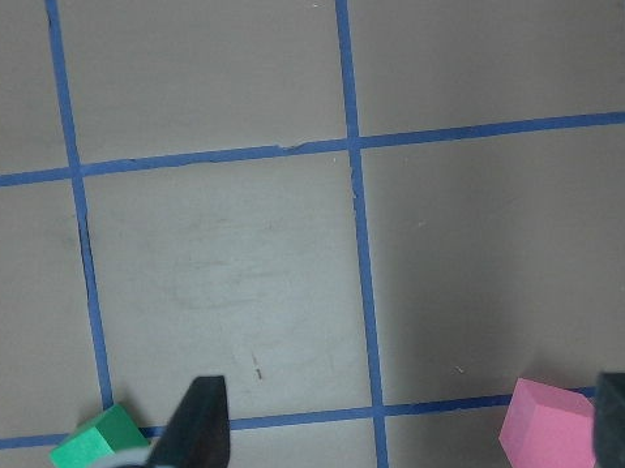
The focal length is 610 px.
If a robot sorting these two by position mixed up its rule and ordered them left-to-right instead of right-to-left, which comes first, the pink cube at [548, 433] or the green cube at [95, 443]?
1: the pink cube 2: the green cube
2
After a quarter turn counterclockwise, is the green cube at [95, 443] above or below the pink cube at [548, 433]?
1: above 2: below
2
